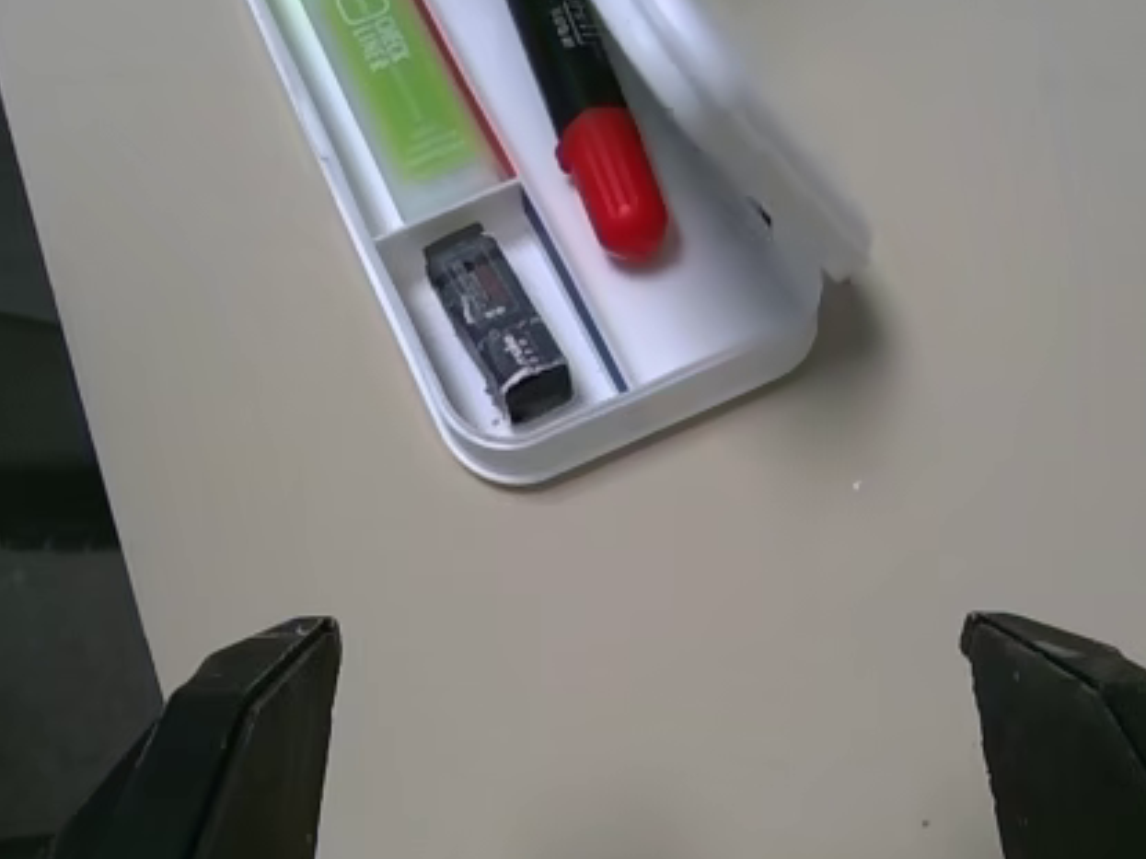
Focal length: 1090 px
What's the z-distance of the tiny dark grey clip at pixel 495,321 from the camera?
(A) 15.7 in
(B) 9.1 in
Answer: B
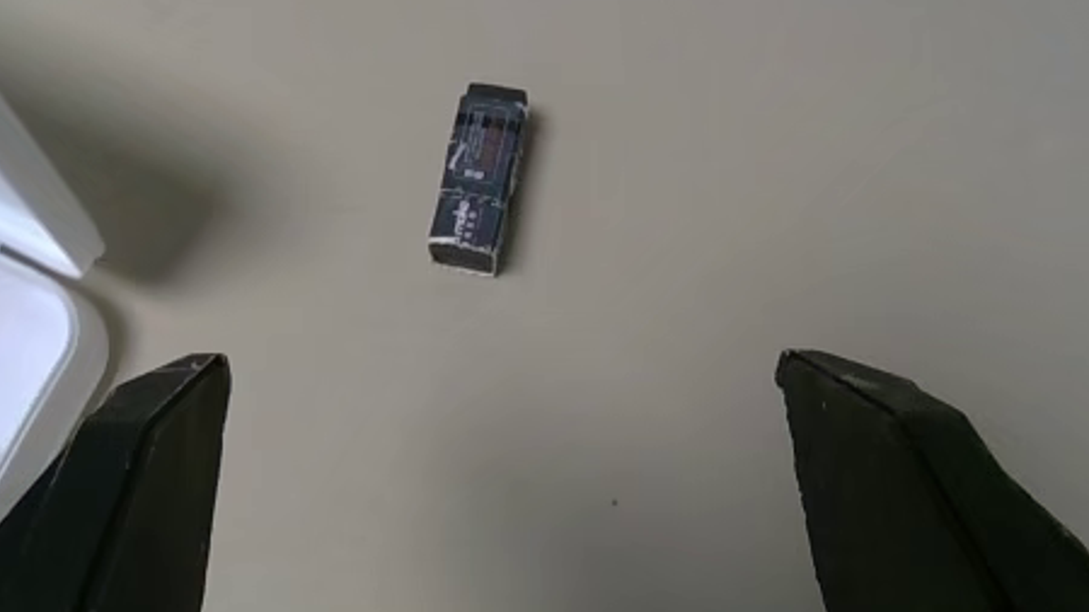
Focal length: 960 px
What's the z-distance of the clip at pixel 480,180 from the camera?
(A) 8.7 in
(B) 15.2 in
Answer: A
